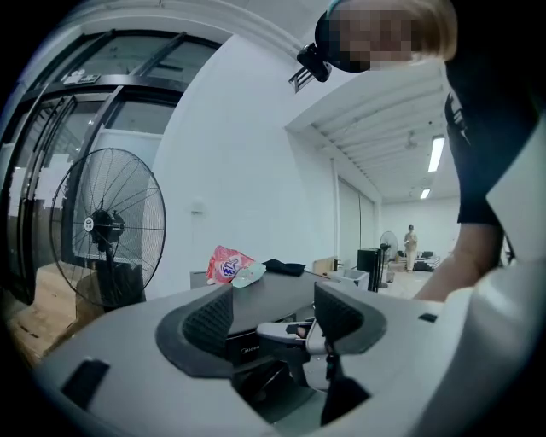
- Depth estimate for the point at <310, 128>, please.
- The depth is 1.74 m.
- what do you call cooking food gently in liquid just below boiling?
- simmering
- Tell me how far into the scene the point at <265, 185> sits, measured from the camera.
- Its depth is about 1.26 m.
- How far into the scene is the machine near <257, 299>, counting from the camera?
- It's about 0.40 m away.
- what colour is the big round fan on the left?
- black
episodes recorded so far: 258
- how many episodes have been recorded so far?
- 258 episodes have been recorded so far.
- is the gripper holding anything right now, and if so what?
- there's a small grey and black object between the fingers, but i can't tell for sure if it's being gripped.
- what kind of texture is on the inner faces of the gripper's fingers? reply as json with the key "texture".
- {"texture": "ridged"}
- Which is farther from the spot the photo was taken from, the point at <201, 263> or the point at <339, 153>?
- The point at <339, 153>, it's more distant.
